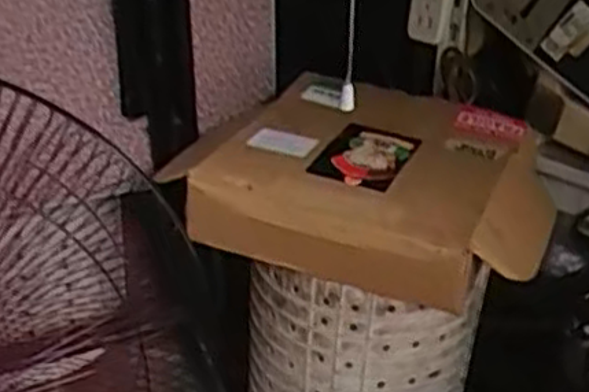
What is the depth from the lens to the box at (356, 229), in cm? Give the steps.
Edges: (155, 173), (541, 265)
Physical size across the view ~ 39.2 cm
Size in the image = sqrt((541 - 155)**2 + (265 - 173)**2) = 397 px
Focal length ~ 880 px
Depth = focal length * physical size / size in the image = 880 * 39.2 / 397 = 86.9 cm
